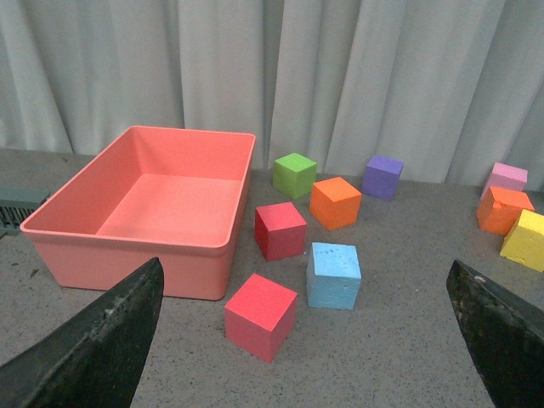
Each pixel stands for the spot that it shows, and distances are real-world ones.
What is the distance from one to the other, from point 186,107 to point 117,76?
0.486ft

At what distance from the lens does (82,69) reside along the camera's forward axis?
0.659m

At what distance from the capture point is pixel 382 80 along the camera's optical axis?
61.9cm

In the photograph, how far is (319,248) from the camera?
445 millimetres

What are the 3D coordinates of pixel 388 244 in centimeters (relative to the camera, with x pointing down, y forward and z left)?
(5.8, 55.4, -19.2)

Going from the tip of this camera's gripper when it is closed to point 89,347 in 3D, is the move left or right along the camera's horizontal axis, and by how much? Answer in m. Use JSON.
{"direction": "left", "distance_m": 0.046}

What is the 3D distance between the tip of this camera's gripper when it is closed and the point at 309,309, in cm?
35.2

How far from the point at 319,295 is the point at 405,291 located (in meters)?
0.133

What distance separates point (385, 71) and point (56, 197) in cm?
56.2

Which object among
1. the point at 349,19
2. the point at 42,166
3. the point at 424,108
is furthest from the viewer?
the point at 42,166

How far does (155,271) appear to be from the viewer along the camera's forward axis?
0.092 m

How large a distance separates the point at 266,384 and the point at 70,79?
0.673 m

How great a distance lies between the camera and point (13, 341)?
370mm

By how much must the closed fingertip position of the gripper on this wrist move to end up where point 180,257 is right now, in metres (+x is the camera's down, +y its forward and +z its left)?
(0.035, 0.267, 0.109)

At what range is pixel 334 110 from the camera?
678 mm

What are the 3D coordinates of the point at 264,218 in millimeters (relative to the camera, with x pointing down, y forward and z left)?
(13, 495, 10)

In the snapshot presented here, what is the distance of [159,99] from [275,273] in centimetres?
42.7

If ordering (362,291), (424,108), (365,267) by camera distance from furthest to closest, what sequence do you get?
1. (424,108)
2. (365,267)
3. (362,291)

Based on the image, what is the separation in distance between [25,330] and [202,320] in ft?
0.653

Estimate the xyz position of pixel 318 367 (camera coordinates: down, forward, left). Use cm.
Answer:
(17.2, 36.7, -5.1)

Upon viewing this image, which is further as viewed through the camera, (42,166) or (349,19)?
(42,166)

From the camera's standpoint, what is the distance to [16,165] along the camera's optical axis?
2.310 ft

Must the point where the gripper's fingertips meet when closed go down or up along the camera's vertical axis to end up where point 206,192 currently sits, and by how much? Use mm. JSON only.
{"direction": "up", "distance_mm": 49}

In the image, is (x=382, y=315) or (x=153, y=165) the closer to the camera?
(x=382, y=315)

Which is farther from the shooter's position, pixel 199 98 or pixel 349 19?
pixel 199 98

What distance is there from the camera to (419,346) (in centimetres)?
39.6

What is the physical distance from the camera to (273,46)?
2.022 feet
